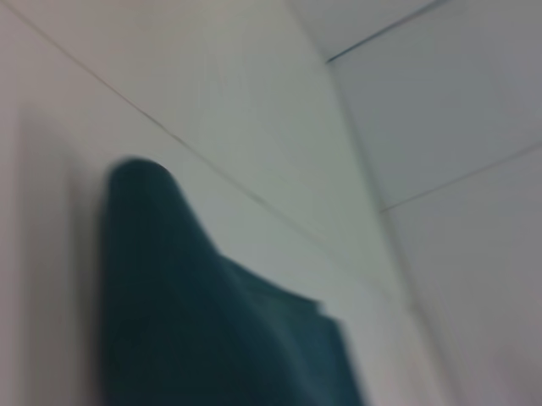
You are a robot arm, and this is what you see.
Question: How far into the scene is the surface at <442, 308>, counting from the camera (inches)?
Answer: 32.9

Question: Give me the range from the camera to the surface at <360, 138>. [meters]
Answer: 1.035

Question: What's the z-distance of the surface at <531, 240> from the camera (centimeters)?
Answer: 80.9

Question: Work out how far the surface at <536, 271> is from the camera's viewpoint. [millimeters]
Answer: 788

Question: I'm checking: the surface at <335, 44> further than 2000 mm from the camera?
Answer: Nope

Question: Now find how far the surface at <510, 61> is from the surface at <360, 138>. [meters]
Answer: 0.296

